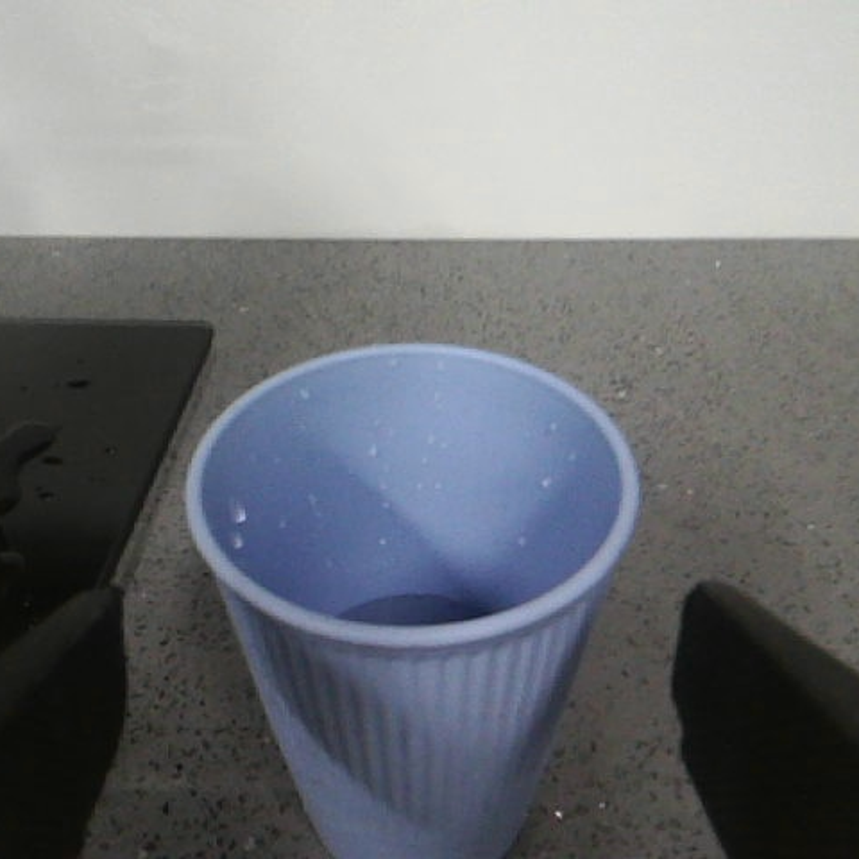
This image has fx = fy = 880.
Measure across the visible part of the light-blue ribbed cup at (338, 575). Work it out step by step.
Real size: about 7.7 cm
Edge pixels: (188, 519), (579, 666)
Size in the image = sqrt((579 - 188)^2 + (666 - 519)^2) = 418 px
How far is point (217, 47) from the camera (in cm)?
41.9
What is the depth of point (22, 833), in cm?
10.2
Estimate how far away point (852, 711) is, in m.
0.082
